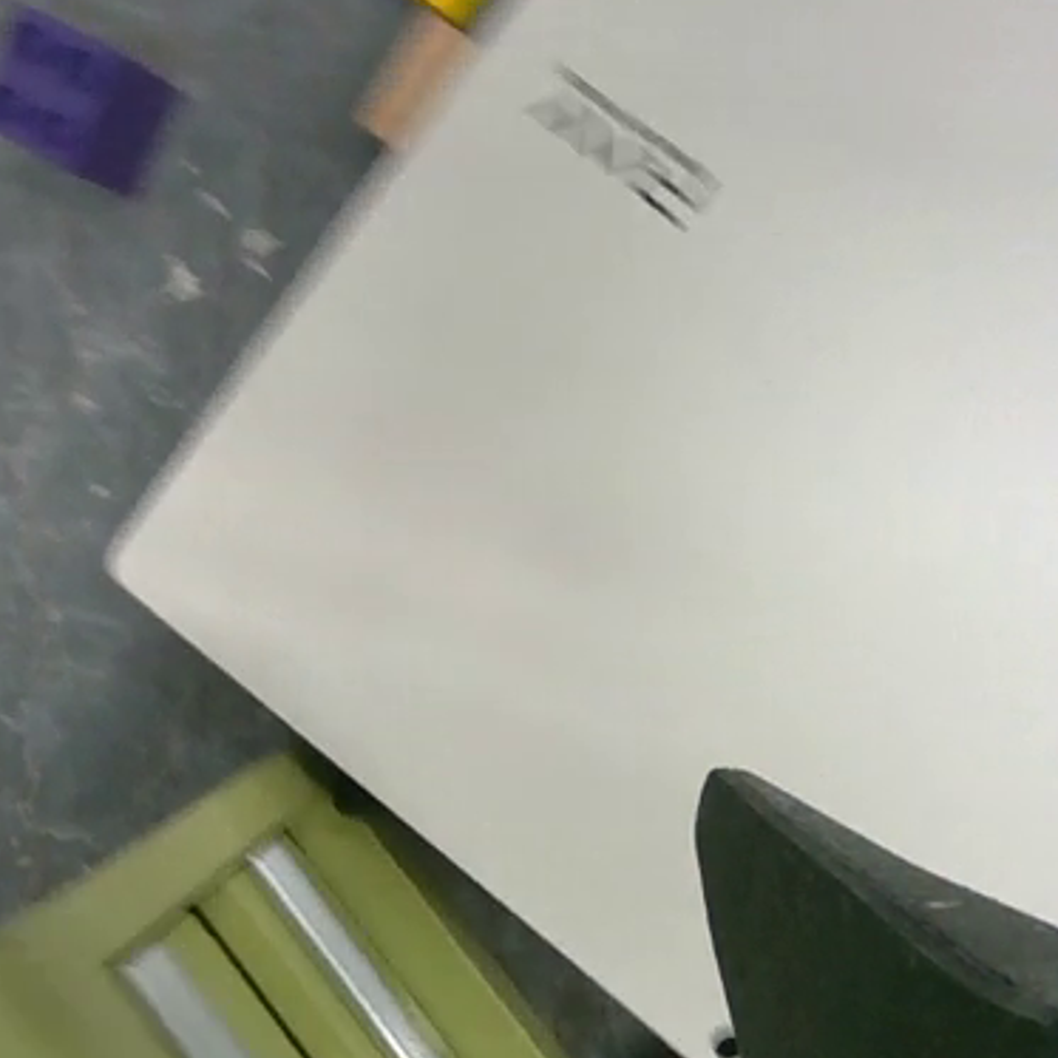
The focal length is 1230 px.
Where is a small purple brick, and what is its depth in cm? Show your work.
Pixel: (78, 100)
Endpoints: (46, 156), (103, 42)
Apparent span = √((103 - 46)² + (156 - 42)²) = 127 px
Actual span ≈ 3.1 cm
Depth = focal length × actual span / apparent span = 1230 × 3.1 / 127 = 30.0 cm
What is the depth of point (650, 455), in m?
0.276
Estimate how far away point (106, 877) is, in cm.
23.2
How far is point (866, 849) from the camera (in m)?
0.113
